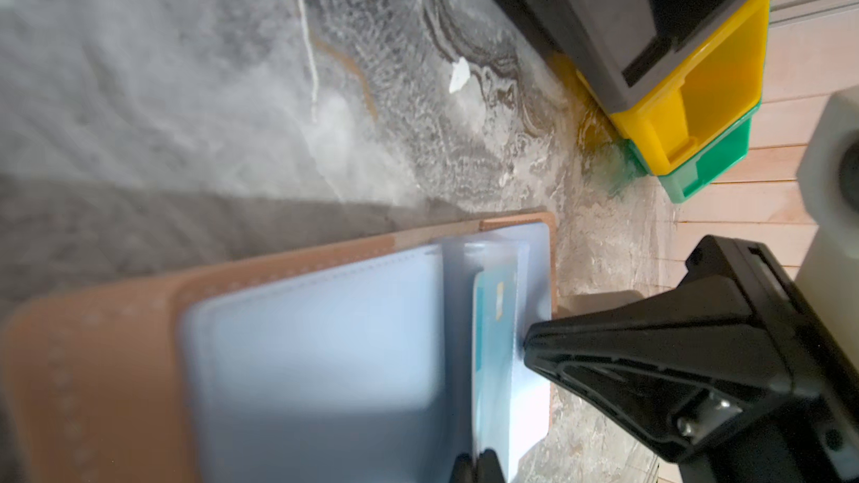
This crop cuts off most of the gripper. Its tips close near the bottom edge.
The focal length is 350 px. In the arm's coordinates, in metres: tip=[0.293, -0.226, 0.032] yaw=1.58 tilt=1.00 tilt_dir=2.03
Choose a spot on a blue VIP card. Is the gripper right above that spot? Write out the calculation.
Blue VIP card: pixel (490, 379)
Where the gripper would land: (441, 461)
Offset right in the image: about 0.014 m
Offset up in the image: about 0.019 m
Image right, in the arm's axes = (cos(yaw), sin(yaw)) = (cos(1.58), sin(1.58)) = (-0.009, 1.000)
Image up, in the arm's axes = (-sin(yaw), cos(yaw)) = (-1.000, -0.009)
Move = offset right * image right + offset up * image up = 0.014 * (-0.009, 1.000) + 0.019 * (-1.000, -0.009) = (-0.019, 0.014) m
Target = tip + move = (0.293, -0.226) + (-0.019, 0.014) = (0.274, -0.212) m
Length of the move = sqrt((-0.019)^2 + 0.014^2) = 0.024 m
Lined up (within 0.02 m)? 0.024 >= 0.02, so no
